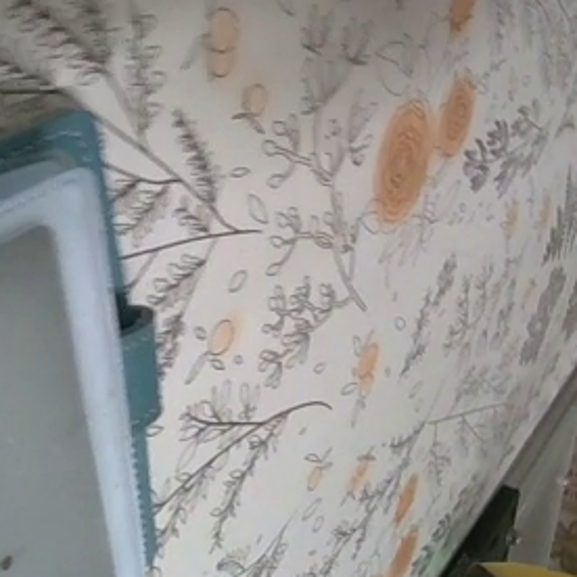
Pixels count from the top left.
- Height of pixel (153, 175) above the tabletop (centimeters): 0.0
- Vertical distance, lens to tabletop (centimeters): 10.0
